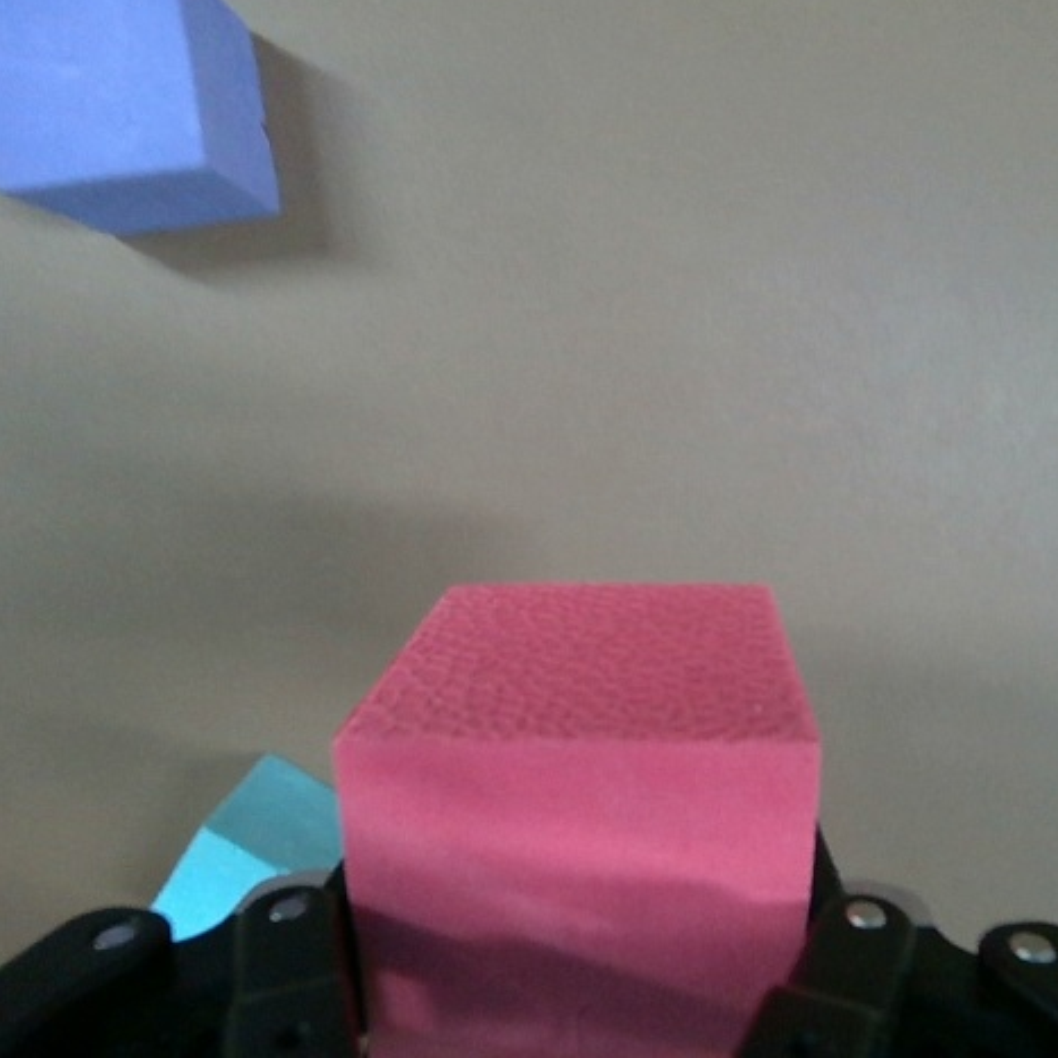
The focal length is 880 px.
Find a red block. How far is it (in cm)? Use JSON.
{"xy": [583, 764], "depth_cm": 11.2}
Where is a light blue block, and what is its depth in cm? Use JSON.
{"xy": [114, 78], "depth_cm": 23.8}
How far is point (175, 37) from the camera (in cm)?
23.8
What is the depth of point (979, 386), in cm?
32.2
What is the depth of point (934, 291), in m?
0.317
